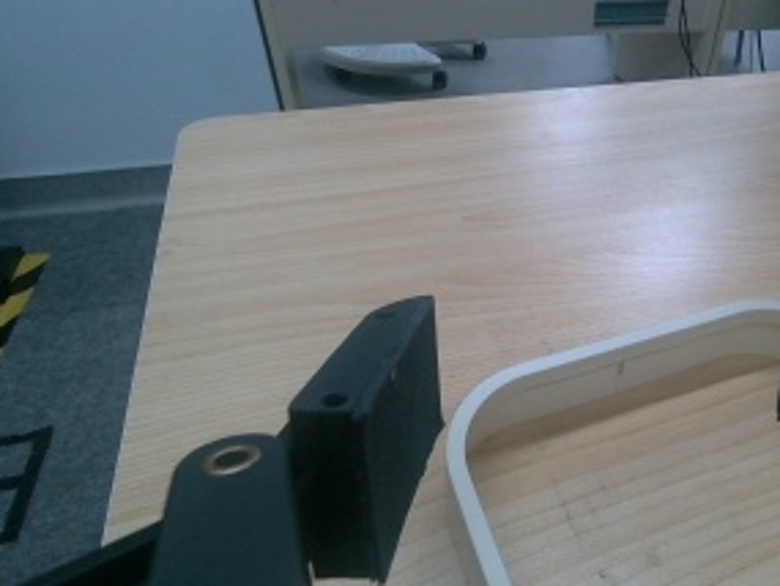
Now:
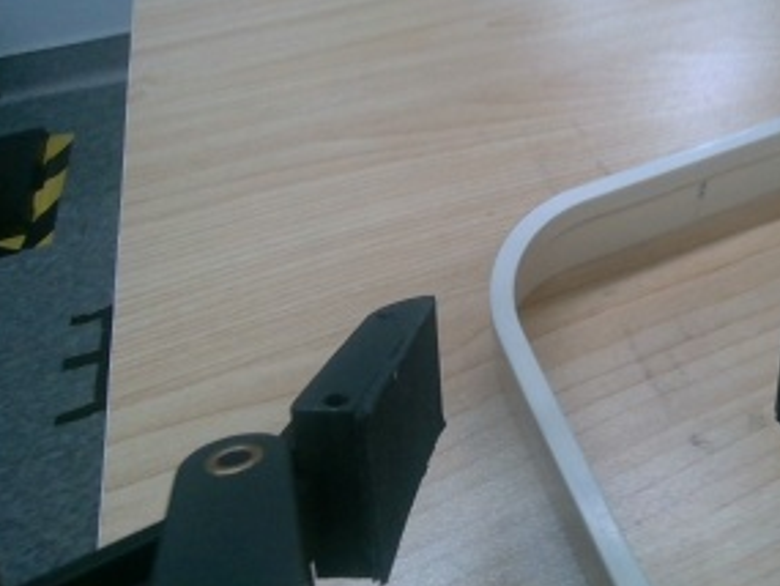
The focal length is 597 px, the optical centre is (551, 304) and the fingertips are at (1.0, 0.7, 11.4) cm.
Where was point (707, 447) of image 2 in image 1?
[611, 580]
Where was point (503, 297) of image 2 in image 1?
[457, 440]
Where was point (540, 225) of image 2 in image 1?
[495, 388]
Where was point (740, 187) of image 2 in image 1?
[652, 368]
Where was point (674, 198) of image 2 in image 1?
[600, 374]
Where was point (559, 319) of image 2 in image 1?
[500, 467]
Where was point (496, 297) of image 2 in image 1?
[451, 441]
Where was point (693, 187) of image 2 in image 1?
[614, 366]
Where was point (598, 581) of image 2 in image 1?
out of view
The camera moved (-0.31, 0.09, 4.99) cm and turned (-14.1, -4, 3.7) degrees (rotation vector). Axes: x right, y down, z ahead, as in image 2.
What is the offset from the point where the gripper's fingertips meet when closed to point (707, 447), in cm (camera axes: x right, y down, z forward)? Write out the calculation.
In image 1: (611, 580)
Lens distortion: small
With the camera's turn undone = (611, 580) rotated by (14.1, 4, -3.7) degrees = (659, 413)
Shift in x = 659 - 707 = -48 px
Pixels from centre = 659 - 551 = 108 px
Depth = (focal length × move right - pixels from centre × move ahead) / shift = (597 × (-0.31) - 108 × 4.99) / (-48) = (-185.07 - 538.92) / (-48) = -723.99 / (-48) = 15.1 cm
Right of the camera = (x - centre x) × depth / focal length = (707 - 551) × 15.1 / 597 = 3.9 cm
Down from the camera = (y - centre y) × depth / focal length = (447 - 304) × 15.1 / 597 = 3.6 cm
From the fingertips = (right, down, depth) - fingertips = (3.9, 3.6, 15.1) - (1.0, 0.7, 11.4) = (2.9, 2.9, 3.7) cm
Between the fingers? no
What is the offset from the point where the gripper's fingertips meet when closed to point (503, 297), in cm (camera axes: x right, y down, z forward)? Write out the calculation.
In image 1: (457, 440)
Lens distortion: small
With the camera's turn undone = (457, 440) rotated by (14.1, 4, -3.7) degrees = (505, 295)
Shift in x = 505 - 503 = 2 px, too small to triangulate
Estimated depth ≈ 14.8 cm
Right of the camera = (x - centre x) × depth / focal length = (503 - 551) × 14.8 / 597 = -1.2 cm
Down from the camera = (y - centre y) × depth / focal length = (297 - 304) × 14.8 / 597 = -0.2 cm
From the fingertips = (right, down, depth) - fingertips = (-1.2, -0.2, 14.8) - (1.0, 0.7, 11.4) = (-2.2, -0.9, 3.4) cm
Between the fingers? no
